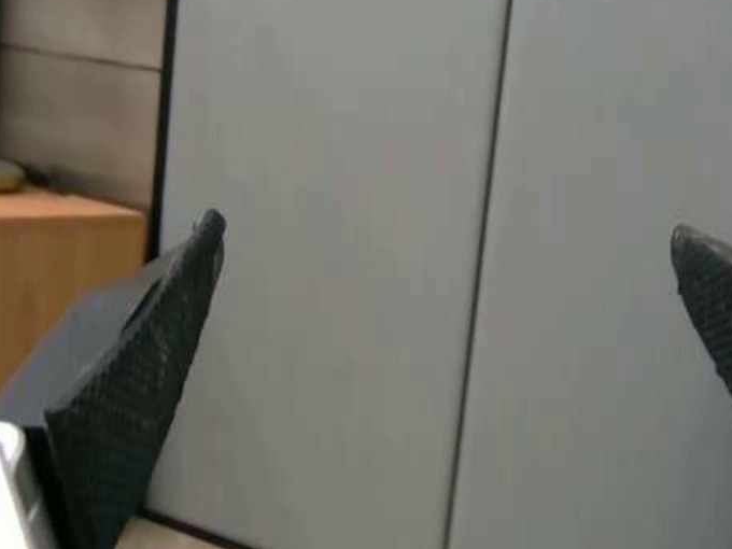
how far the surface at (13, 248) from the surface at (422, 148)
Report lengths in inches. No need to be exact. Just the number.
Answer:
22
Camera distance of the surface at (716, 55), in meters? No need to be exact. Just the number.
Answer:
0.65
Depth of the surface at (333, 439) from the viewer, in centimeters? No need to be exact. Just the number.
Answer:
90
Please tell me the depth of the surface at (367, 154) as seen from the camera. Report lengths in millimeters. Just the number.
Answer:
827
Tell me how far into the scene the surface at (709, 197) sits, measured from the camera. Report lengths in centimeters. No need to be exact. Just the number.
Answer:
68
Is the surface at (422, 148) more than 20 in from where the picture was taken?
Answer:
yes
